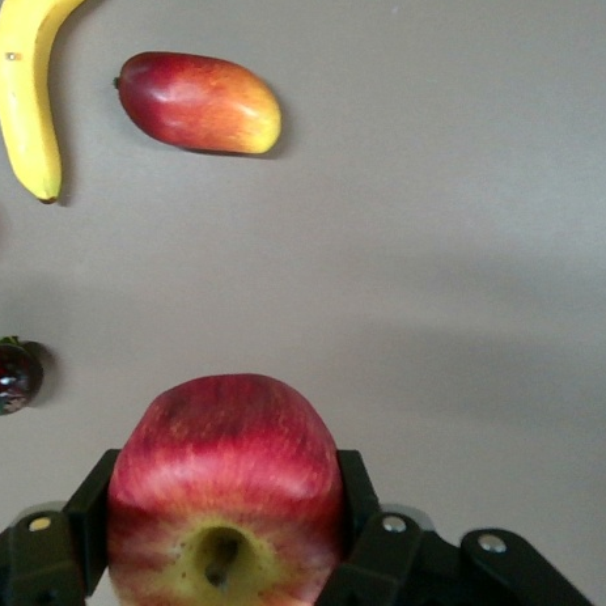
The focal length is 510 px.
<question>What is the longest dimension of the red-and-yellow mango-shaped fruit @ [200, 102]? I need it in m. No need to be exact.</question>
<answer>0.12 m</answer>
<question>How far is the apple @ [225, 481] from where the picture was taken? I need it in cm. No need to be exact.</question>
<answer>12 cm</answer>
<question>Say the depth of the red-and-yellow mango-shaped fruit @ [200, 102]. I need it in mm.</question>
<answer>346 mm</answer>
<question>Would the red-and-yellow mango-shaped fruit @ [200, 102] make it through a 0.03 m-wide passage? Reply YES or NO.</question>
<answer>NO</answer>
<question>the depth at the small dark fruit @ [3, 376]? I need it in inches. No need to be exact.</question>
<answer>16 in</answer>
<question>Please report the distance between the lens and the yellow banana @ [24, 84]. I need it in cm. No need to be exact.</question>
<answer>37 cm</answer>
